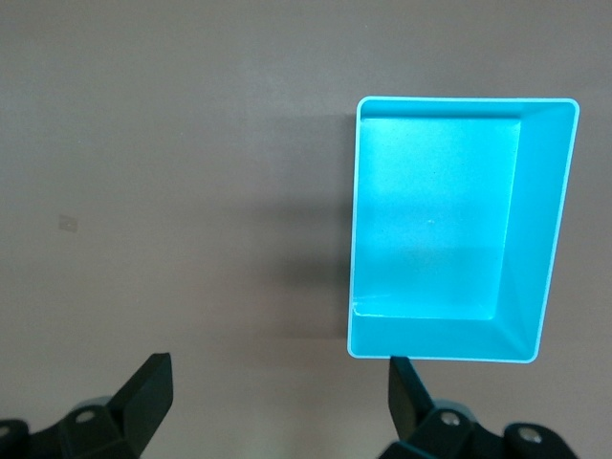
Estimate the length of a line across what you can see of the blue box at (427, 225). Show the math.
Actual span: about 25.1 cm
Opposite edges: (353, 223), (558, 231)
Span in pixels = sqrt((558 - 353)^2 + (231 - 223)^2) = 205 px
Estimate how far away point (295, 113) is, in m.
0.51
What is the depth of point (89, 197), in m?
0.55
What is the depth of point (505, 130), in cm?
49.8
